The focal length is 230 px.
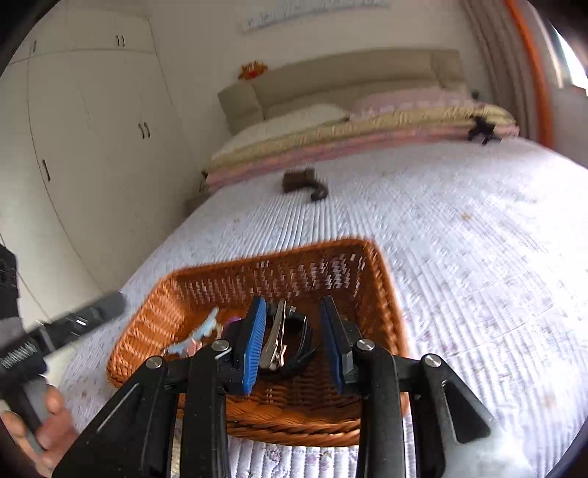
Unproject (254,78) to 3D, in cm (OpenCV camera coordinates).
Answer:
(-27.8, -119.5, 128.7)

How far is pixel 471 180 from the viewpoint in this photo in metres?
0.397

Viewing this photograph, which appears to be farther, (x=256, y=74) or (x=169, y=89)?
(x=169, y=89)

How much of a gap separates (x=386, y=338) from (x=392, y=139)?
37.96 inches

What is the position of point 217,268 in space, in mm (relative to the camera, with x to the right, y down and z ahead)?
(-94, 29, 268)

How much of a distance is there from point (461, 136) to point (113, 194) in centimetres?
188.9

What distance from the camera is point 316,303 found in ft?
0.794

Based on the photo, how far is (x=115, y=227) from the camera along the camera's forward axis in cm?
101.3

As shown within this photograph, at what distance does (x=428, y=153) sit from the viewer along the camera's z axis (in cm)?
65.8

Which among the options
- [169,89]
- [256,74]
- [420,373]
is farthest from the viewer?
[169,89]

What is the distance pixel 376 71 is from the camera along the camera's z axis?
111.6 cm

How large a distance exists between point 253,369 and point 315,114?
112.7 centimetres

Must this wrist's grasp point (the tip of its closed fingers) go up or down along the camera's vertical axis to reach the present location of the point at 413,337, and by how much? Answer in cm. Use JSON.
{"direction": "down", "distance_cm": 4.9}

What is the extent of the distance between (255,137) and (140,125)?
39.77 inches

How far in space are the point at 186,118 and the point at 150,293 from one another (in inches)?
74.84

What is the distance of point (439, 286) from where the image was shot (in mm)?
211

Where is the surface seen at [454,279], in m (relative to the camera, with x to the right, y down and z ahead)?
(0.185, 0.040, 0.210)

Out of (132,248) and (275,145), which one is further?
(132,248)

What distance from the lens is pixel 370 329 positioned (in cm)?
16.2

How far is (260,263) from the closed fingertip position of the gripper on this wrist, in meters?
0.132

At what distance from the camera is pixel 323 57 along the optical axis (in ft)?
3.735

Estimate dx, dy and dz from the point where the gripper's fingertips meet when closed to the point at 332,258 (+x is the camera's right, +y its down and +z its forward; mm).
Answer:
(40, -22, 107)

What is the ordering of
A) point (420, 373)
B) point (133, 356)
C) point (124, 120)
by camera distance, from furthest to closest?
point (124, 120) → point (133, 356) → point (420, 373)

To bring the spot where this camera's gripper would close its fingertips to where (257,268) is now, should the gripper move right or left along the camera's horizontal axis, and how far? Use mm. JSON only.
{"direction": "left", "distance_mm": 42}

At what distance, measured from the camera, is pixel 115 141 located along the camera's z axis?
1005 millimetres

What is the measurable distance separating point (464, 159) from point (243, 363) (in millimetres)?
790
